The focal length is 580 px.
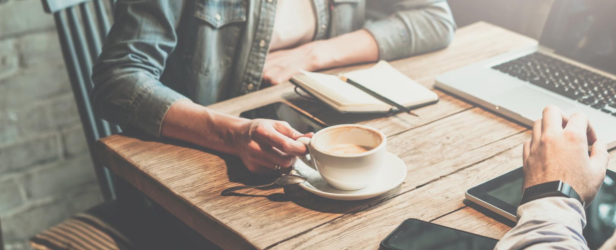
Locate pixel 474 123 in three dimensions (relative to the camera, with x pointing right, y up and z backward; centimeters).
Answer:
(30, 0, -102)

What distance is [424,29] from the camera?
4.35 ft

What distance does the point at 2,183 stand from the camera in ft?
5.77

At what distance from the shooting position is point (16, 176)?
179 centimetres

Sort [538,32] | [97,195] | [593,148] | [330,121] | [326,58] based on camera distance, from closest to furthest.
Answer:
[593,148] → [330,121] → [326,58] → [538,32] → [97,195]

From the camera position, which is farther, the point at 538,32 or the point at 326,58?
the point at 538,32

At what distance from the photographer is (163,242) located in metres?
1.10

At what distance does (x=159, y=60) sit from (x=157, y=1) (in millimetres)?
111

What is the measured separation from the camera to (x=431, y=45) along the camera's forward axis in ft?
4.37

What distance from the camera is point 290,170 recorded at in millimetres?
853

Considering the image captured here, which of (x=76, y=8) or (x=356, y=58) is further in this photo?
(x=76, y=8)

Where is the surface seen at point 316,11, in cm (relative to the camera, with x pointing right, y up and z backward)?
(2, 27, -137)

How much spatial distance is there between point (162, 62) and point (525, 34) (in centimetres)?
108

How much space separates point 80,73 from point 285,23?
0.47m

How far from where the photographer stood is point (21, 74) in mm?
1702

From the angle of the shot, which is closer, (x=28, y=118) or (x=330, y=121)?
(x=330, y=121)

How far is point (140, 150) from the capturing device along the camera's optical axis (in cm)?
94

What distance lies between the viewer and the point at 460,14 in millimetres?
1884

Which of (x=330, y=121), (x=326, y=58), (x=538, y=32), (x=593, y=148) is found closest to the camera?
(x=593, y=148)

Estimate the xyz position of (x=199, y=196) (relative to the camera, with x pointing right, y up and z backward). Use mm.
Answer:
(-151, -100, -803)

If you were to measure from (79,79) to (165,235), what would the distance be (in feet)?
1.42

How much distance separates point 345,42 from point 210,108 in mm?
372

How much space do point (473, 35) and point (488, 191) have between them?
74 cm
